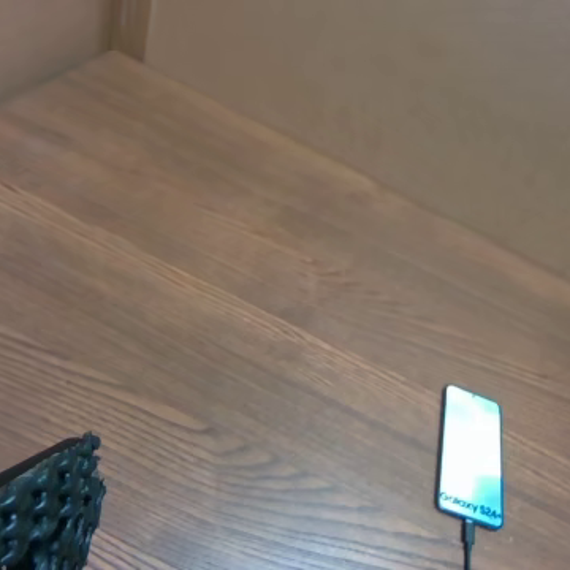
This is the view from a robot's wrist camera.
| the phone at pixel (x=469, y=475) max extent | 0.154 m. |
